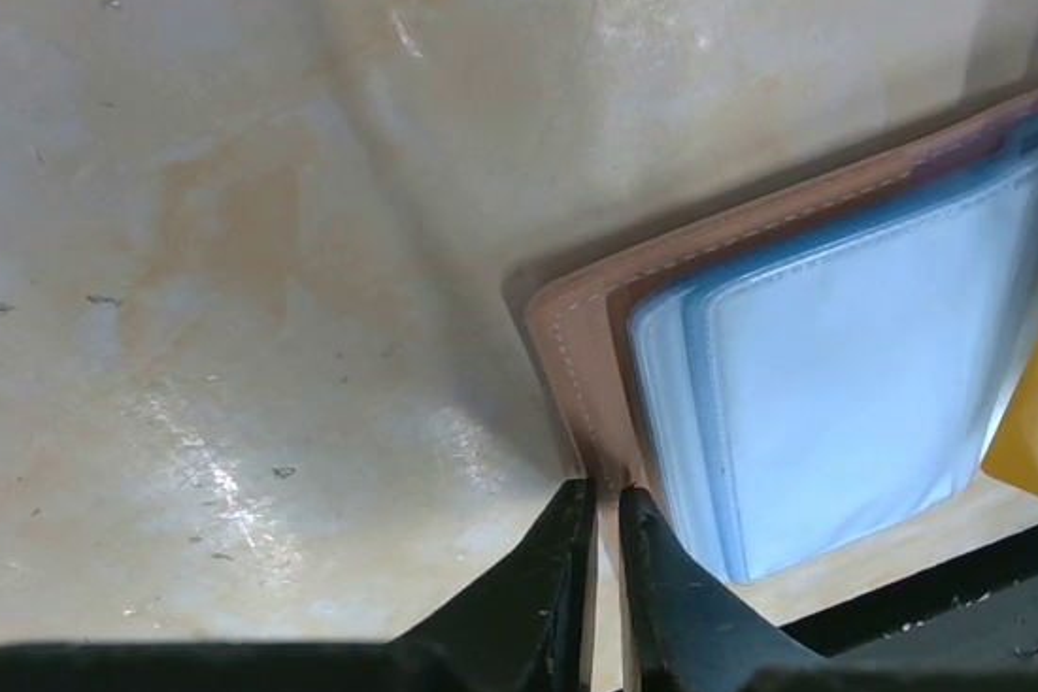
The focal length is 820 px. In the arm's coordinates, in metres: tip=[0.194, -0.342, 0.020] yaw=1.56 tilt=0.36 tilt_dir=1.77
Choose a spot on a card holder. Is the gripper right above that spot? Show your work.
Card holder: at (825, 349)
Spot straight below the gripper: (589, 478)
Offset right in the picture ≈ 0.036 m
Offset up in the picture ≈ 0.033 m
Picture right, in the arm's axes = (cos(yaw), sin(yaw)) = (cos(1.56), sin(1.56)) = (0.011, 1.000)
Picture up, in the arm's axes = (-sin(yaw), cos(yaw)) = (-1.000, 0.011)
Move = offset right · picture right + offset up · picture up = 0.036 · (0.011, 1.000) + 0.033 · (-1.000, 0.011) = (-0.033, 0.036) m
New position = tip + move = (0.194, -0.342) + (-0.033, 0.036) = (0.161, -0.306) m
Distance to move = √((-0.033)² + 0.036²) = 0.049 m
Lined up (within 0.02 m)? 0.049 ≥ 0.02, so no
